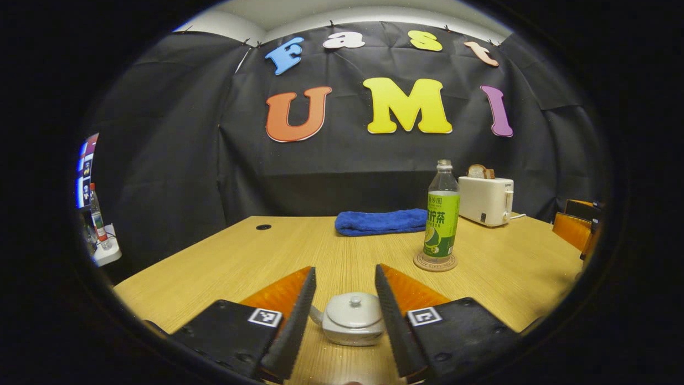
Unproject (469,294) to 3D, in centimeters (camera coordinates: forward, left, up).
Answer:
(15.7, -17.7, -16.0)

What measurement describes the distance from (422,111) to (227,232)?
848 millimetres

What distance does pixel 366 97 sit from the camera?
1.984ft

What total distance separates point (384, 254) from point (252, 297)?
30.0cm

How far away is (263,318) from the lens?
58 mm

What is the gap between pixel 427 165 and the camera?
58.6cm

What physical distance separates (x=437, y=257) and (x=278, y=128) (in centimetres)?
74.6

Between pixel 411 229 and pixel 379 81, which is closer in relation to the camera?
pixel 411 229

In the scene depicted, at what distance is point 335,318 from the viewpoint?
101mm

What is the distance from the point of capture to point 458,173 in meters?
0.566

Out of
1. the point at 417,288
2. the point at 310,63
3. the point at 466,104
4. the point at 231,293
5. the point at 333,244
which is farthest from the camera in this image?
the point at 310,63

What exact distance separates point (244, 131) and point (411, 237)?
2.693ft

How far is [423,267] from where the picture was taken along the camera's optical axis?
258 millimetres

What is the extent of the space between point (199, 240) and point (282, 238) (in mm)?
496

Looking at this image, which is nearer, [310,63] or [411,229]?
[411,229]

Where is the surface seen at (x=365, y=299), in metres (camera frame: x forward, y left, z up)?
(0.120, -0.019, -0.100)

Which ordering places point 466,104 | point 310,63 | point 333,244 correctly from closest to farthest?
point 333,244, point 466,104, point 310,63

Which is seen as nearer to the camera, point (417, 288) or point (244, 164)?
point (417, 288)

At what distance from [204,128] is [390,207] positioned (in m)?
0.919

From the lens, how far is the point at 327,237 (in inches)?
17.77

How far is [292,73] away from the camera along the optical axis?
65.6 cm

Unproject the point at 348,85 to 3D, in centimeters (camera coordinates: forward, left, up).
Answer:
(61.6, -2.3, 50.8)

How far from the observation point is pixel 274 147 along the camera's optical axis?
0.678 m
